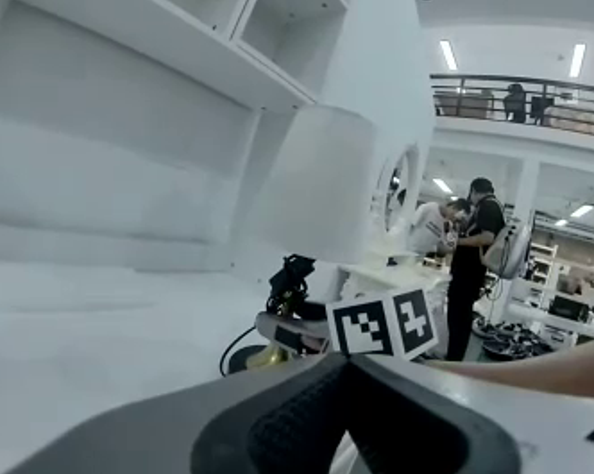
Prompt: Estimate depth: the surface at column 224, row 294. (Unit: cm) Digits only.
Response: 68.0

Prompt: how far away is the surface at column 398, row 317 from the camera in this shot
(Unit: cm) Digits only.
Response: 21.8

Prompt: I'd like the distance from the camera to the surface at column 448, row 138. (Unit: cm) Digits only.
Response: 363.9

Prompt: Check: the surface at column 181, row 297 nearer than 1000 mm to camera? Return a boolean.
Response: true

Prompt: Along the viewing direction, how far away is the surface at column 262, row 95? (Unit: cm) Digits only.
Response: 65.6

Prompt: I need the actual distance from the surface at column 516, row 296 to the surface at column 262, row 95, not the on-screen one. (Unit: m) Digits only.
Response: 4.735

